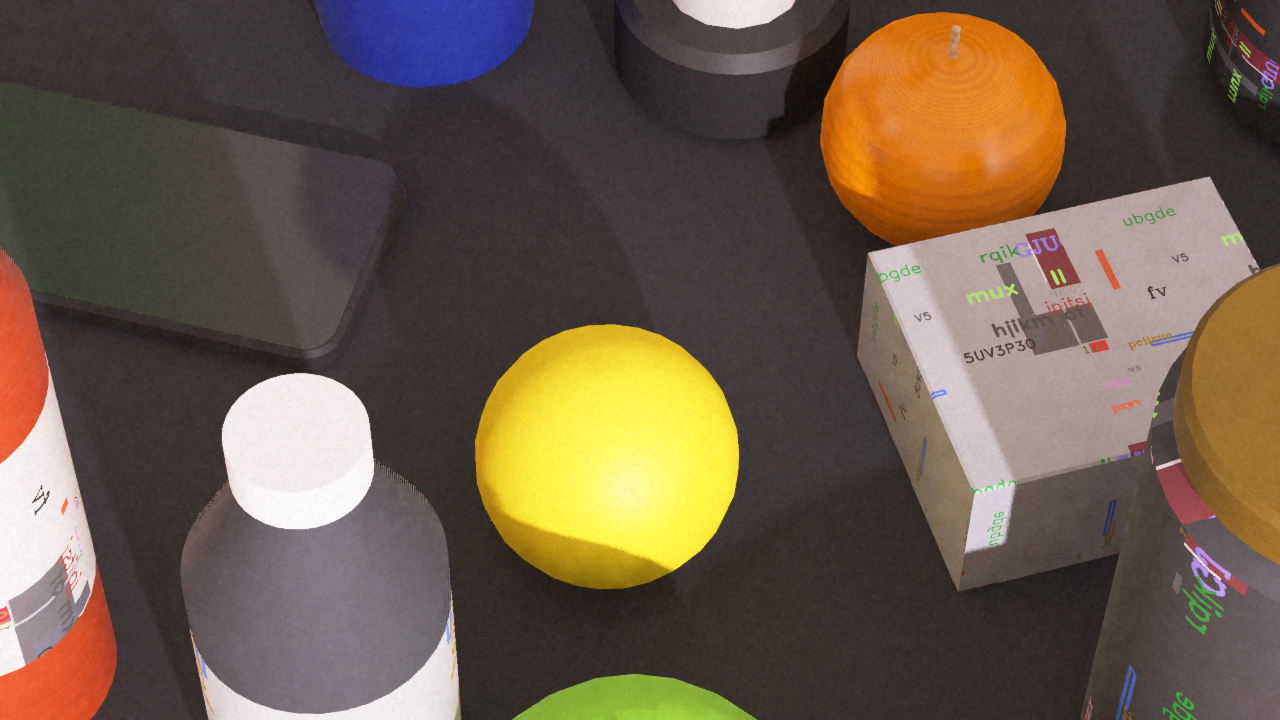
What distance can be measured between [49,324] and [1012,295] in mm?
264

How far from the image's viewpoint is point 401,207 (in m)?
0.84

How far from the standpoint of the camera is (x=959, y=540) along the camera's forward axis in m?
0.75

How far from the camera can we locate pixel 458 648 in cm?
75.5

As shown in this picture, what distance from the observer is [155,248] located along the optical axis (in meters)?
0.82

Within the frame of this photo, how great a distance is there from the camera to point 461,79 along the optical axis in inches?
34.37

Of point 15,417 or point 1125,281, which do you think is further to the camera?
point 1125,281

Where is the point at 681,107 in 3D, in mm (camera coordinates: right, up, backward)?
(12, 72, -850)

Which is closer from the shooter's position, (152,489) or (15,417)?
(15,417)

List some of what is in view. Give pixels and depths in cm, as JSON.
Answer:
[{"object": "bottle", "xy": [317, 570], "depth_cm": 61.3}, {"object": "ball", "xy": [606, 456], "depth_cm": 71.7}]

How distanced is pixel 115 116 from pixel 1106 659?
335 millimetres

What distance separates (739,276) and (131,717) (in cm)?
21.1

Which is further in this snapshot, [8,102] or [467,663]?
[8,102]

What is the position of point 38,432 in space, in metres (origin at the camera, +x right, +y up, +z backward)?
(-0.133, -0.016, -0.657)

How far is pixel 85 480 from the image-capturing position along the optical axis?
786 mm

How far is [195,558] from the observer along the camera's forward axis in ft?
2.07

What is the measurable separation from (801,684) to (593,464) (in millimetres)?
83

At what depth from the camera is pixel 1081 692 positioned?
0.75 metres
